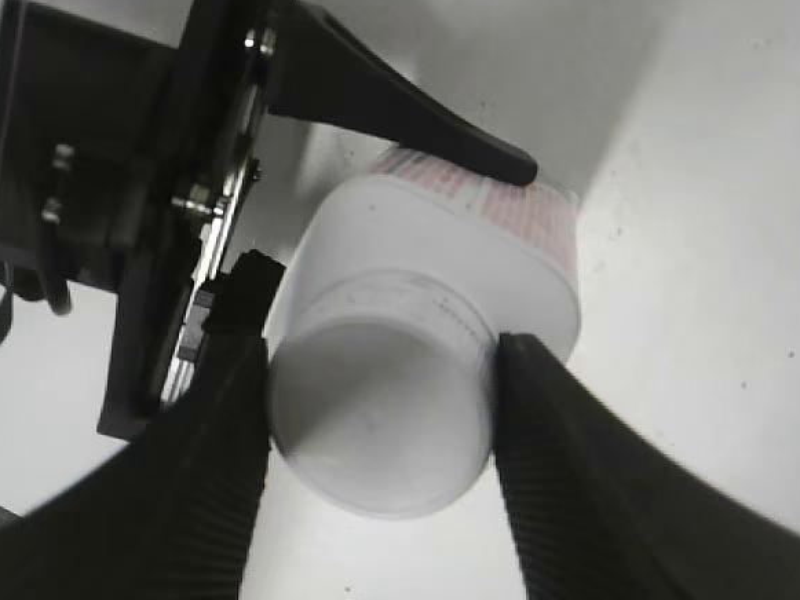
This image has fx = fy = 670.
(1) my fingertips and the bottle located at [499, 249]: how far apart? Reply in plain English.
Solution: Something like 0.032 m.
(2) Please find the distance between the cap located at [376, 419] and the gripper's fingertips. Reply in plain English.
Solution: Approximately 0.019 m.
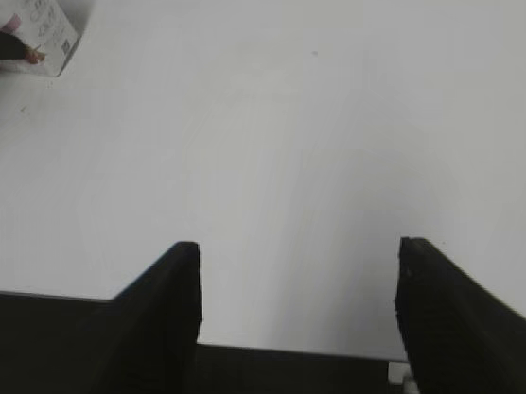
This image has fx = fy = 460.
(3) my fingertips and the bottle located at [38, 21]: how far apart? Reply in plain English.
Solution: Something like 0.364 m.
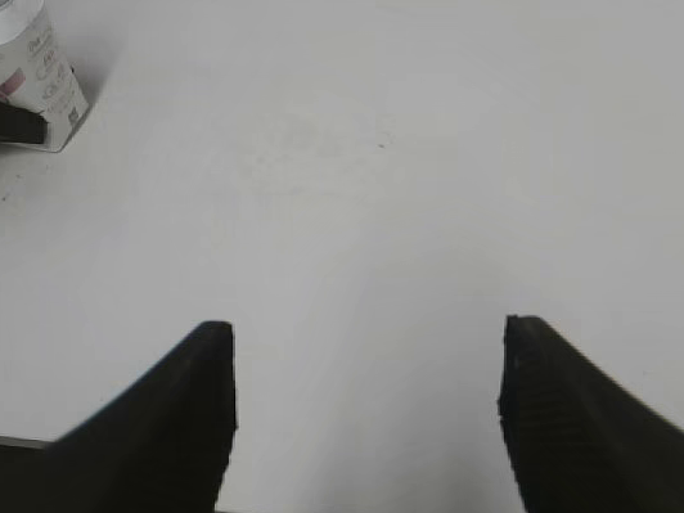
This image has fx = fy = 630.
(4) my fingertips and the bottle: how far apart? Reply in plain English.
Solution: Something like 0.375 m.
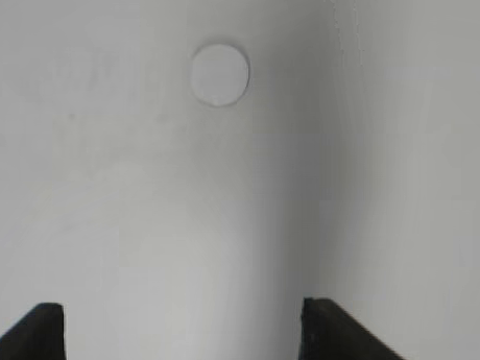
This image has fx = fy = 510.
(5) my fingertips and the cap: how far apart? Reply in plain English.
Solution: Something like 0.251 m.
